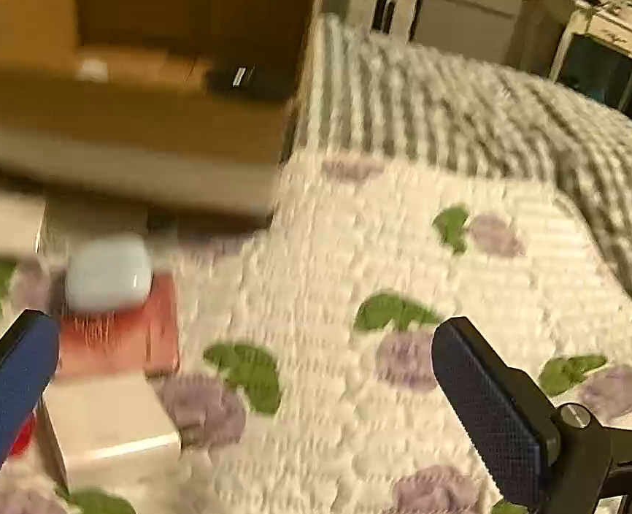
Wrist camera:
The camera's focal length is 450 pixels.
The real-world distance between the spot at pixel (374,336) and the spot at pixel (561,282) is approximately 15 cm.
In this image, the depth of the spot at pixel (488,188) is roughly 34 cm.
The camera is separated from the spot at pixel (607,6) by 136 cm.
